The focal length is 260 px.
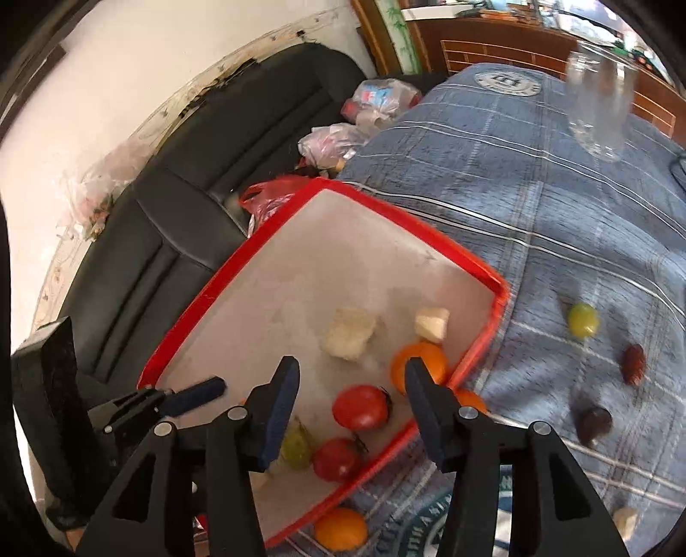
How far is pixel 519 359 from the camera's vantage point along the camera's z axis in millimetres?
150

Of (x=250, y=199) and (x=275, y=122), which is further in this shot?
(x=275, y=122)

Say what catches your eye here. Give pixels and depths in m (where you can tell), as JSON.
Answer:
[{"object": "blue tablecloth", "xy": [493, 180], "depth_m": 0.209}, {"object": "pale chunk", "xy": [625, 521]}, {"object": "orange", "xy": [341, 528]}, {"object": "green fruit", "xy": [582, 319]}]

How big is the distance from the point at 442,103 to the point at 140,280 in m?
0.928

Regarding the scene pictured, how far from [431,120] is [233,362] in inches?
14.64

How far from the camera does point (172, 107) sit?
0.628 m

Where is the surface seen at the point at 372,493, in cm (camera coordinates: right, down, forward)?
(1.6, 13.6, 14.3)

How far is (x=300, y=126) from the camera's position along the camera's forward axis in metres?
0.807

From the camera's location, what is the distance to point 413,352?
0.152 metres

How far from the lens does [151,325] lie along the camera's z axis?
71.3cm

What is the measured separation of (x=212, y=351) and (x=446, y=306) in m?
0.210

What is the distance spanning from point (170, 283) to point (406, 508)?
871mm

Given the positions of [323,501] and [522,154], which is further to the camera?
[522,154]

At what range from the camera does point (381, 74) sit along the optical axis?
1.052m

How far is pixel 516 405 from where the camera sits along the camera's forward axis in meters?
0.138

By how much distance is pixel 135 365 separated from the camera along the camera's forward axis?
0.701 metres

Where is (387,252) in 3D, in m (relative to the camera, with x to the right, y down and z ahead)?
(0.031, -0.035, 0.215)

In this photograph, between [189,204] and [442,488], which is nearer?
[442,488]
